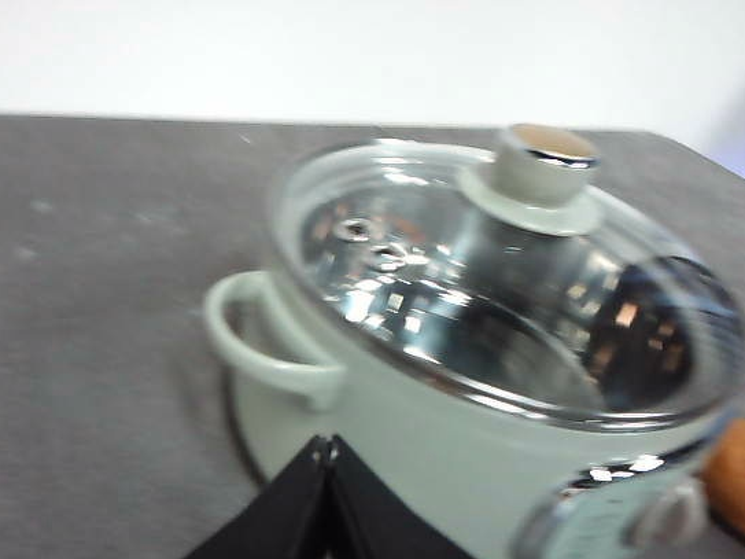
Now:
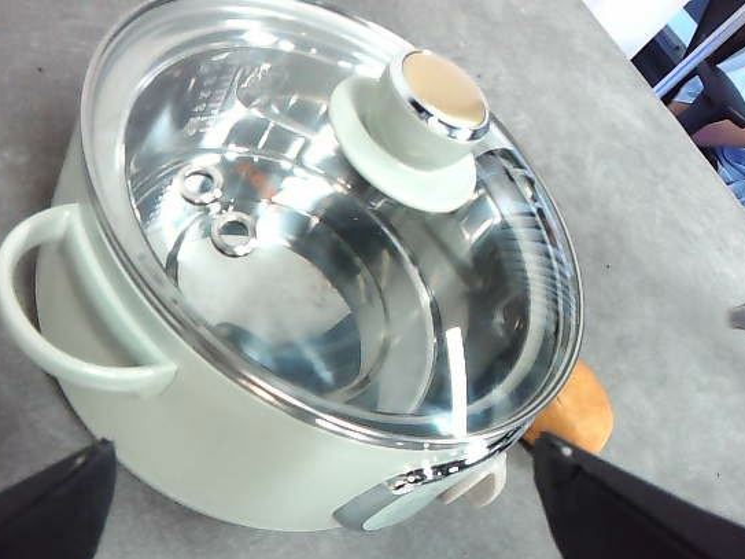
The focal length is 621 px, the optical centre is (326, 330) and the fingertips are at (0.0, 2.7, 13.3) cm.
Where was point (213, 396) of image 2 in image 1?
[379, 392]
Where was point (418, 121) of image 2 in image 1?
[536, 162]
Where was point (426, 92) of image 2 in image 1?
[539, 144]
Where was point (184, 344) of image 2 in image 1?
[349, 344]
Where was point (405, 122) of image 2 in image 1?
[525, 167]
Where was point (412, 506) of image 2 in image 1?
[596, 544]
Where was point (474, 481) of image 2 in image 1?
[663, 510]
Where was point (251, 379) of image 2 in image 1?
[411, 364]
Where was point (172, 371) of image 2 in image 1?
[340, 373]
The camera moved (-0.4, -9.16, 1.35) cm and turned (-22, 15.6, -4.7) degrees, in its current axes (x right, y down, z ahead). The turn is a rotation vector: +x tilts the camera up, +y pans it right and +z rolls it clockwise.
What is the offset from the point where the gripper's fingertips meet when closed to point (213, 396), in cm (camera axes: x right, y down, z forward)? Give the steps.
Match in image 1: (379, 392)
Lens distortion: small
Corrected for the turn = (379, 392) rotated by (22, -15.6, 4.7) degrees = (210, 143)
Disparity in y = 143 - 396 = -253 px
Pixels from centre = 143 - 330 = -187 px
Depth = (focal length × move down - pixels from centre × move ahead) / disparity = (621 × (-9.16) - (-187) × 1.35) / (-253) = (-5688.36 - (-252.45)) / (-253) = -5435.91 / (-253) = 21.5 cm
Right of the camera = (x - centre x) × depth / focal length = (213 - 326) × 21.5 / 621 = -3.9 cm
Down from the camera = (y - centre y) × depth / focal length = (396 - 330) × 21.5 / 621 = 2.3 cm
From the fingertips = (right, down, depth) - fingertips = (-3.9, 2.3, 21.5) - (0.0, 2.7, 13.3) = (-3.9, -0.4, 8.2) cm
Between the fingers? no
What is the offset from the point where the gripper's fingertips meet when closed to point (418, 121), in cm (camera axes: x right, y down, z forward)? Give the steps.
Match in image 1: (536, 162)
Lens distortion: small
Corrected for the turn = (536, 162) rotated by (22, -15.6, 4.7) degrees = (405, -104)
Disparity in y = -104 - 121 = -225 px
Pixels from centre = -104 - 330 = -434 px
Depth = (focal length × move down - pixels from centre × move ahead) / disparity = (621 × (-9.16) - (-434) × 1.35) / (-225) = (-5688.36 - (-585.9)) / (-225) = -5102.46 / (-225) = 22.7 cm
Right of the camera = (x - centre x) × depth / focal length = (418 - 326) × 22.7 / 621 = 3.4 cm
Down from the camera = (y - centre y) × depth / focal length = (121 - 330) × 22.7 / 621 = -7.6 cm
From the fingertips = (right, down, depth) - fingertips = (3.4, -7.6, 22.7) - (0.0, 2.7, 13.3) = (3.4, -10.3, 9.4) cm
Between the fingers? no
